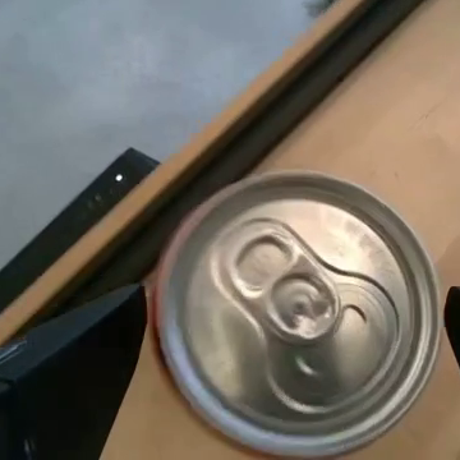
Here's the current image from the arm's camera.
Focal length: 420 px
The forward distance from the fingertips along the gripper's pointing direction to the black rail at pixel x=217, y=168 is 11.0 centimetres.
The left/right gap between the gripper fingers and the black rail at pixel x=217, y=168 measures 2.4 centimetres to the left.
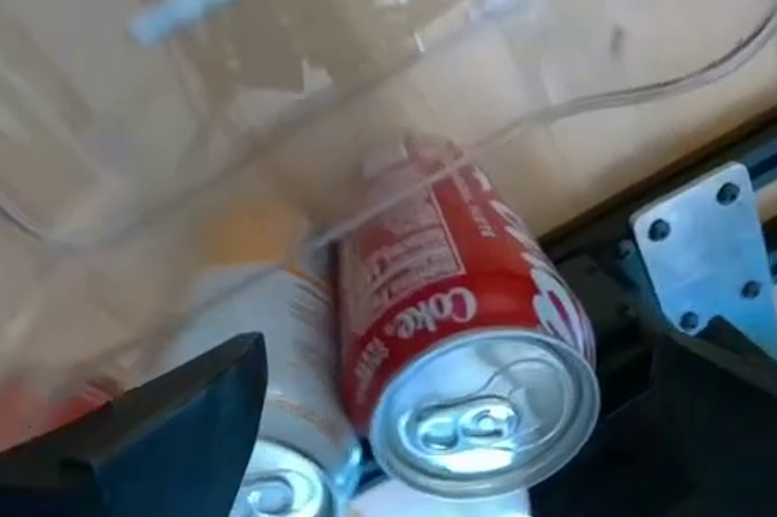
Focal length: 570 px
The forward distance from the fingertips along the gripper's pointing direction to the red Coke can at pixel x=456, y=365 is 1.6 centimetres.
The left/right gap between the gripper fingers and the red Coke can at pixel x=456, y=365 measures 0.3 centimetres to the left.
